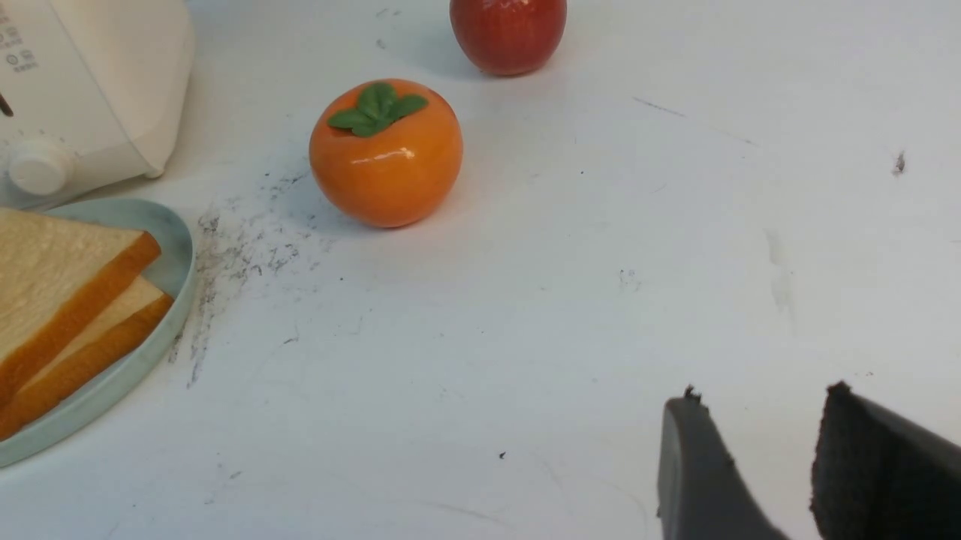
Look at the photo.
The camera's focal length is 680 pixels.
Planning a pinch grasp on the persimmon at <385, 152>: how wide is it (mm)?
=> Edge to edge, the persimmon at <385, 152> spans 81 mm.
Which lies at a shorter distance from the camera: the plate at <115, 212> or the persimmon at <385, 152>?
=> Of the two, the plate at <115, 212> and the persimmon at <385, 152>, the one nearest the camera is the persimmon.
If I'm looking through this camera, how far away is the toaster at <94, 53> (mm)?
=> The distance from the camera to the toaster at <94, 53> comes out to 394 mm.
